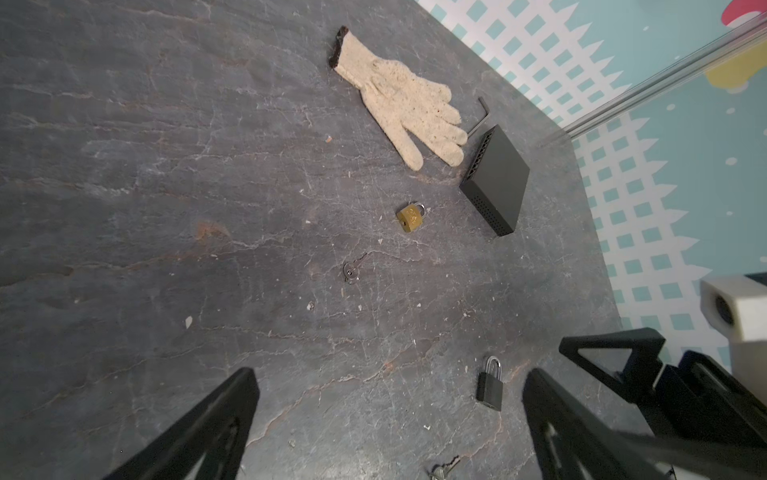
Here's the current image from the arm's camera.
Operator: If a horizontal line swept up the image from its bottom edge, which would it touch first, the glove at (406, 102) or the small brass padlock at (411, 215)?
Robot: The small brass padlock
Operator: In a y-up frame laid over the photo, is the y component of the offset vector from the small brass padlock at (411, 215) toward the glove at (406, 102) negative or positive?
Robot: Positive
